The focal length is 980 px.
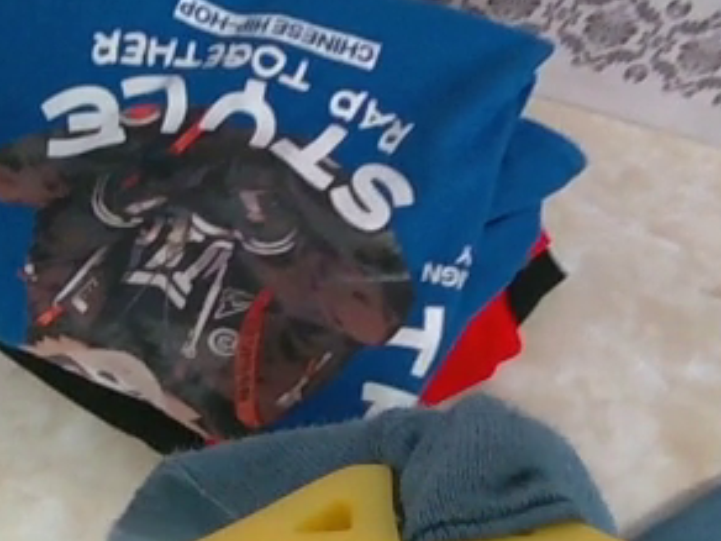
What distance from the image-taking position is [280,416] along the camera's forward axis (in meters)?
0.374

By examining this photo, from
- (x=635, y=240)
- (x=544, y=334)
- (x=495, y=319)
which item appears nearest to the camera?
(x=495, y=319)

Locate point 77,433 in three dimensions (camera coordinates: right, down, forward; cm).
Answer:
(-12.5, 7.2, 44.8)

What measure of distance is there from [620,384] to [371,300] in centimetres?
20.0

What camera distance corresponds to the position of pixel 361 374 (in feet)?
1.233

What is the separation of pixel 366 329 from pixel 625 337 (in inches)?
8.40

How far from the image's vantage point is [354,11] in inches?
16.12

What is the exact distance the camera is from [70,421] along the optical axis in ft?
1.476

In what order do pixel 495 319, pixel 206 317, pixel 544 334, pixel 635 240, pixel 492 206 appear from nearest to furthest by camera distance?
pixel 206 317 → pixel 492 206 → pixel 495 319 → pixel 544 334 → pixel 635 240

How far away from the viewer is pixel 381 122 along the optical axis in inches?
15.73

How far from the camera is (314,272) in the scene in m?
0.379

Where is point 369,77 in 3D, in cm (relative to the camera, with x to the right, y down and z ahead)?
(0.4, -8.1, 40.2)

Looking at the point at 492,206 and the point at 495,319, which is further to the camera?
the point at 495,319

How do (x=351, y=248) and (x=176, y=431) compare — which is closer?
(x=351, y=248)

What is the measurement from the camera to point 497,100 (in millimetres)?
392

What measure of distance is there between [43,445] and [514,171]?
23.9cm

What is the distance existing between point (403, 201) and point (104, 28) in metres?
0.148

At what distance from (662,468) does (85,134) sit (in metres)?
0.326

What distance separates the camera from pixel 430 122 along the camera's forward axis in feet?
1.285

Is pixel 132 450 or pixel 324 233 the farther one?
pixel 132 450

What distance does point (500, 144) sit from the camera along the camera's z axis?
39.1 cm

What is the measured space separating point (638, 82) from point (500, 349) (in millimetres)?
207

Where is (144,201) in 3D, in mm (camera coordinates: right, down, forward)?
(-84, -28, 383)
